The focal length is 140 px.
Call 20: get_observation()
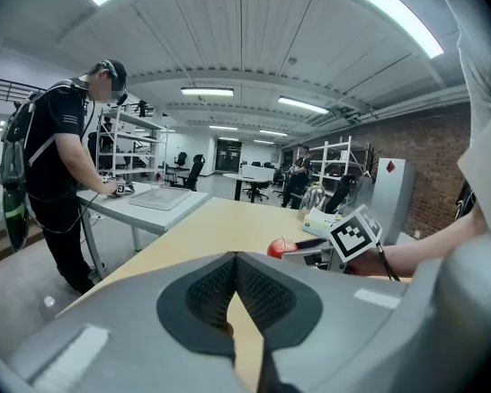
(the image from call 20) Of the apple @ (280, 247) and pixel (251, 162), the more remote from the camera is pixel (251, 162).
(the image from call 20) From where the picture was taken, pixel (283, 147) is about 16.6 feet away.
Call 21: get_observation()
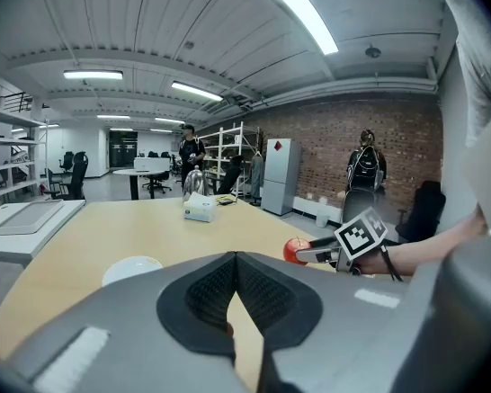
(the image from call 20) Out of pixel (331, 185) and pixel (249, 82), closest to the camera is pixel (249, 82).
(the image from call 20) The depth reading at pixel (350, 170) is 10.2 feet.
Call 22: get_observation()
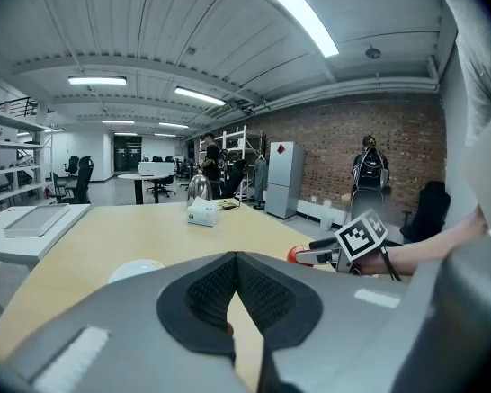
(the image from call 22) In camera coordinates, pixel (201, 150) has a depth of 14.6 feet.
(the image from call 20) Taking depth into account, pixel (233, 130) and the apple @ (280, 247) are 16.9 feet apart.
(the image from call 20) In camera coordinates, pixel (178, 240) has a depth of 1.4 feet.
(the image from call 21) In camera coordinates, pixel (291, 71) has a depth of 6.3 feet.
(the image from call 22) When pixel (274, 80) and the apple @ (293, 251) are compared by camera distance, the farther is pixel (274, 80).
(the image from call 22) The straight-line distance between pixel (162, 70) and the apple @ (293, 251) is 9.8 feet.
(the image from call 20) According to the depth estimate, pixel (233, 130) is 15.6 feet from the camera.
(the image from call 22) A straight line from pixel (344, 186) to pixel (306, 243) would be 7.7 feet long.
